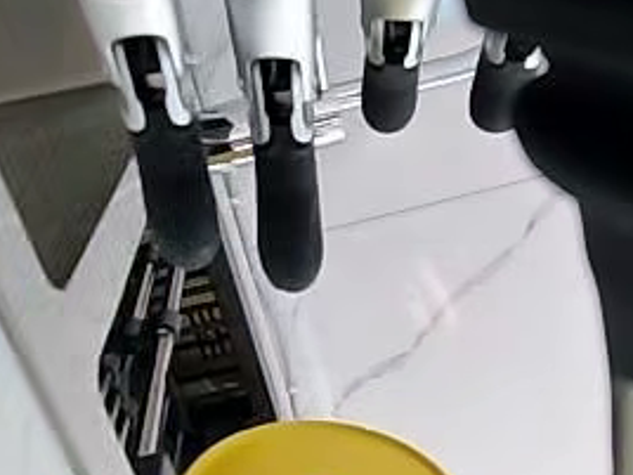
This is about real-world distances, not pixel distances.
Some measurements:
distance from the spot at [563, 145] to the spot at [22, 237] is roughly 12.9 centimeters
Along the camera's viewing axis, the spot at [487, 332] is 76.6 centimeters out.
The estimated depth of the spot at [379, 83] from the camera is 18.3 centimeters.
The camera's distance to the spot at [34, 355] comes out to 15.3 centimeters.
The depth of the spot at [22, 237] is 16.1 centimeters.
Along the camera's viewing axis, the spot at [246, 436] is 48.6 centimeters out.
